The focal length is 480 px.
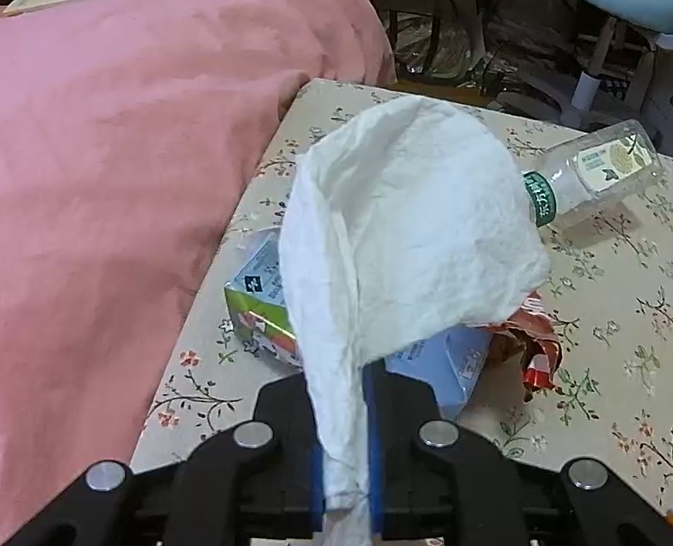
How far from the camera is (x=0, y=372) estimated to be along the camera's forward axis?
181mm

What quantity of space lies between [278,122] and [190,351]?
0.222 metres

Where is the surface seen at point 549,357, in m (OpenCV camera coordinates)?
(0.087, 0.036, 0.180)

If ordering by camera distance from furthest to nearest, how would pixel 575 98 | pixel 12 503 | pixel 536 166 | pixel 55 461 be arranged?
1. pixel 575 98
2. pixel 536 166
3. pixel 55 461
4. pixel 12 503

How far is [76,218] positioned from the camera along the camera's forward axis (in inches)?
9.57

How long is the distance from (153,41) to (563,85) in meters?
1.101

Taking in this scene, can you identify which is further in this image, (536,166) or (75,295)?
(536,166)

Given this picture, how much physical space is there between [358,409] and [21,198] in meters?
0.252

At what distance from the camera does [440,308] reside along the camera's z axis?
10.9 centimetres

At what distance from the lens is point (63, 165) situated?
0.260 m

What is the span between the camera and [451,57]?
1314mm

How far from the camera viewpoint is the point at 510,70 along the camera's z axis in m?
1.273

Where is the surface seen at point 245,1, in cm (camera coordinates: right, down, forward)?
(-10.5, -30.2, 46.2)

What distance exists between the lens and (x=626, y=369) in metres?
0.256

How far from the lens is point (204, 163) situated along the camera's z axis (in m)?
0.313

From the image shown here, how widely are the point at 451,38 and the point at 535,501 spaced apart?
1.462 m

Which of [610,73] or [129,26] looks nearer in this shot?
[129,26]

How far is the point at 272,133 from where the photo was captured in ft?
1.232

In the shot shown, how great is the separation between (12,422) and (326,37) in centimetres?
51.5

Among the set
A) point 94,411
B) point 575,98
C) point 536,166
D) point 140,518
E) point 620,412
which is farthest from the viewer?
point 575,98

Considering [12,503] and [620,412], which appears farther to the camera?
[620,412]

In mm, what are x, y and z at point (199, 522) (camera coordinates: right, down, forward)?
(-19, 36, 59)

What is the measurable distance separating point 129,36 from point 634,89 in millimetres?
1323
